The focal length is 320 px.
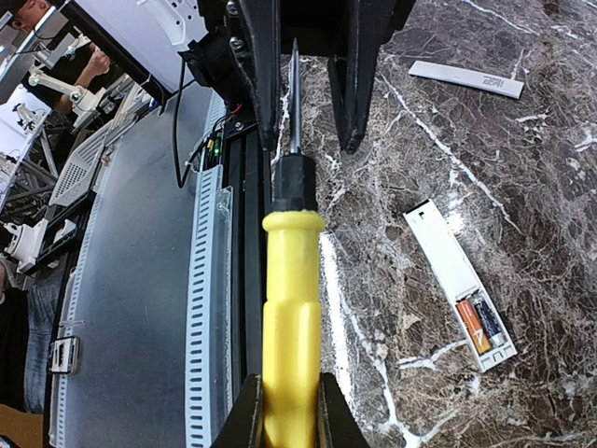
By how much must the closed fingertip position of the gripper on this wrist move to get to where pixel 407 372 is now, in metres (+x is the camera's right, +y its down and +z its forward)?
(0.095, 0.068, 0.135)

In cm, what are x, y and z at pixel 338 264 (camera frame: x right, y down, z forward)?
(4.7, 3.8, 30.5)

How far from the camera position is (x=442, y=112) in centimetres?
32.1

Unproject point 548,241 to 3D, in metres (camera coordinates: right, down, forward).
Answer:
(0.220, 0.014, 0.211)

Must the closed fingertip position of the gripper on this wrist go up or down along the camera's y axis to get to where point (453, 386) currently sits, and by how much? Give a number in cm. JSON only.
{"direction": "down", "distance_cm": 7.4}

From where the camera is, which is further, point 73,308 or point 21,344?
point 21,344

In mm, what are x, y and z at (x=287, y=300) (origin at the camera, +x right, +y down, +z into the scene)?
(0, 20, 86)

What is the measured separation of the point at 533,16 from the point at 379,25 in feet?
1.51

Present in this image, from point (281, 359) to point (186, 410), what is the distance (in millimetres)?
304

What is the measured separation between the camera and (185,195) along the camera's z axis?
18.83 inches

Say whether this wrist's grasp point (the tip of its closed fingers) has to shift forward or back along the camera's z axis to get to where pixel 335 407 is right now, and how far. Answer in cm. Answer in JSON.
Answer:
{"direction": "back", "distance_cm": 2.2}

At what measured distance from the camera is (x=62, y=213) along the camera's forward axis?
72.6 centimetres

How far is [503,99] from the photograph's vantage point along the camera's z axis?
0.29m

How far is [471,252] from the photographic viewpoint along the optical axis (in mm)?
245

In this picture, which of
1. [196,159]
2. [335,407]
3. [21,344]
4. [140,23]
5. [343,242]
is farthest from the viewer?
[21,344]

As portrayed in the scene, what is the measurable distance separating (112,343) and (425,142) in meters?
0.51

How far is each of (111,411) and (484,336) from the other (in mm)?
472

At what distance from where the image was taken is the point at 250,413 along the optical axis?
0.229 feet

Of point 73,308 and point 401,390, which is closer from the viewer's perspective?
point 401,390

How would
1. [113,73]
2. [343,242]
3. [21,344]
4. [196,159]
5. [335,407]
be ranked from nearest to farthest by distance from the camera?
1. [335,407]
2. [343,242]
3. [196,159]
4. [21,344]
5. [113,73]

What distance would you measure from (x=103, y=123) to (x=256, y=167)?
104.0 cm

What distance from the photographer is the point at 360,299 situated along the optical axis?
0.913 feet

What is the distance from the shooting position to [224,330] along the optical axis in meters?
0.33

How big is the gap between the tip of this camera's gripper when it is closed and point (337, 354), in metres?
0.19

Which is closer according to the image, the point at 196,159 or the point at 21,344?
the point at 196,159

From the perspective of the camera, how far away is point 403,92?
1.187 feet

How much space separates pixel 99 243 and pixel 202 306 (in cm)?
35.6
